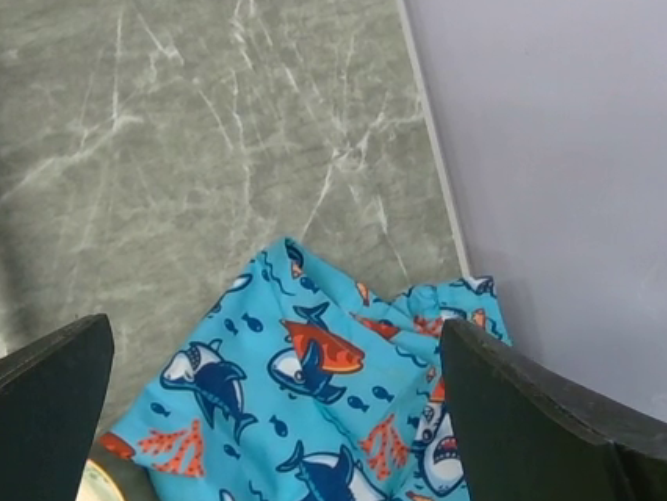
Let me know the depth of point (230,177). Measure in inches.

Approximately 18.9 inches.

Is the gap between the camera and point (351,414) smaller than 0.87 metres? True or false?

True.

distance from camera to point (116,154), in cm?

Approximately 46.1 centimetres.

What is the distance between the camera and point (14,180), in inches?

Approximately 17.2 inches.

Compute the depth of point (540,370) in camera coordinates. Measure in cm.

Approximately 10.8 centimetres.

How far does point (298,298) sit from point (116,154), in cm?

Approximately 17.9 centimetres.

